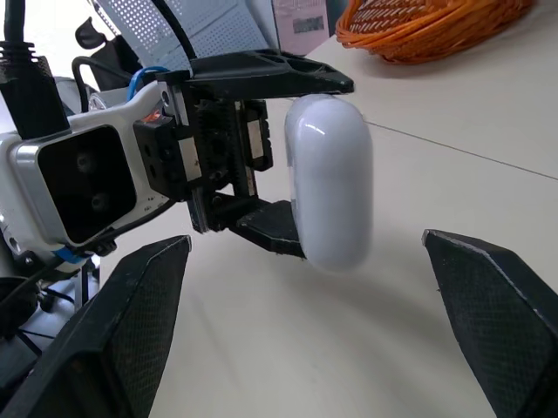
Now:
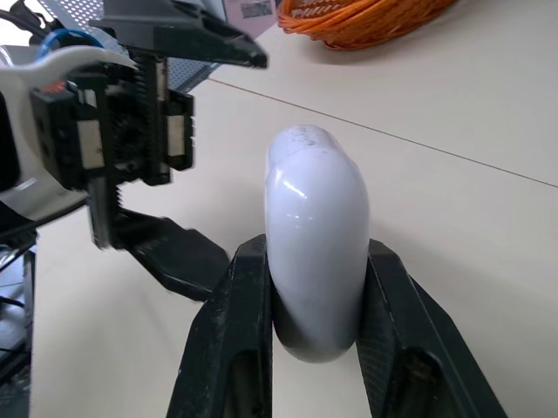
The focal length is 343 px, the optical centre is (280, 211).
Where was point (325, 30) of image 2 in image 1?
[386, 45]
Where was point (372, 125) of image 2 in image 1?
[436, 139]
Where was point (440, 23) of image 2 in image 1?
[508, 37]
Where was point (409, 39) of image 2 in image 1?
[473, 53]
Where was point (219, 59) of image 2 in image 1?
moved
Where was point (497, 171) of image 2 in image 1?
out of view
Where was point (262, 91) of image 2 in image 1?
hidden
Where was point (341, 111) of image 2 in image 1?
[402, 125]
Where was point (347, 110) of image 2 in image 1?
[408, 123]
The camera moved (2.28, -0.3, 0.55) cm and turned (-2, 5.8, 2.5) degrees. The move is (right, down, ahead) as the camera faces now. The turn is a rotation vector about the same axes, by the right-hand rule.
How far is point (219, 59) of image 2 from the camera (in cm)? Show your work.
In image 1: it moved, so can't triangulate
Depth by eye ~ 10.4 cm
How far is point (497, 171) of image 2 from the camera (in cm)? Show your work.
In image 1: out of view, so can't triangulate
Depth by eye ~ 23.5 cm
